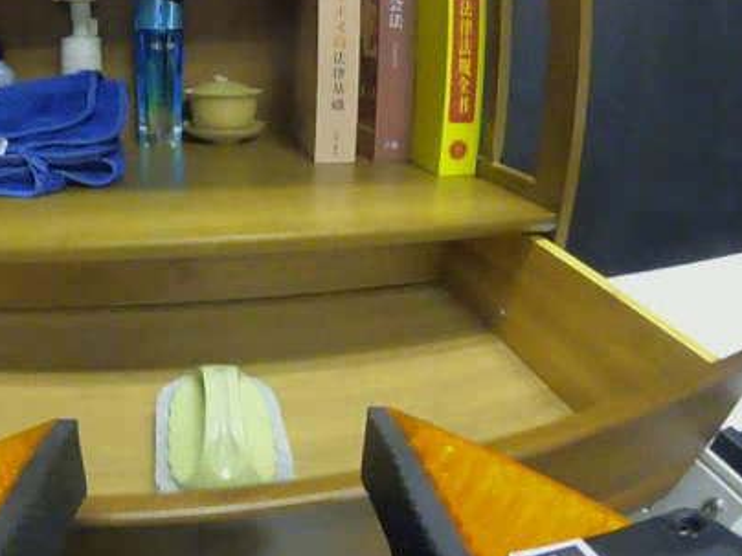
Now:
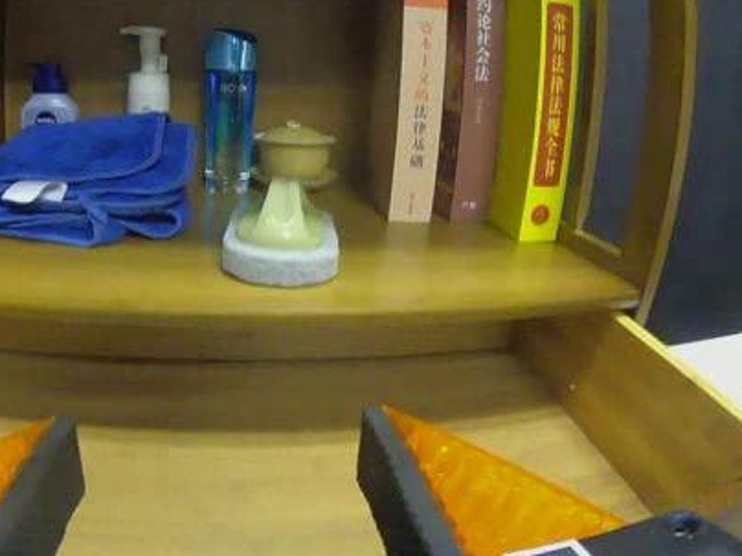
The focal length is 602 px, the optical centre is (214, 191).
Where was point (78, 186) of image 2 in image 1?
[17, 140]
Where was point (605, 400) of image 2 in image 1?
[534, 323]
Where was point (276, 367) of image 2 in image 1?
[218, 307]
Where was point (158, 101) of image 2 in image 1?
[91, 62]
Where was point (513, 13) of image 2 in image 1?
out of view
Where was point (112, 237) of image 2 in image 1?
[53, 187]
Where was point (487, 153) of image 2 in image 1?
[405, 95]
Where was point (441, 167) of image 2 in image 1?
[362, 109]
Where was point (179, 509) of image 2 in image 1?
[137, 439]
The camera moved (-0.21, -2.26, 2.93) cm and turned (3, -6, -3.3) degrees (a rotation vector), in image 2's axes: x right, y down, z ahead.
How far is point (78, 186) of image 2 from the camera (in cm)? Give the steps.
In image 1: (17, 140)
Lens distortion: too large to triangulate
Depth by eye ~ 44.5 cm
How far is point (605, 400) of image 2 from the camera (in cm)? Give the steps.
In image 1: (534, 323)
Lens distortion: too large to triangulate
Depth by eye ~ 33.7 cm
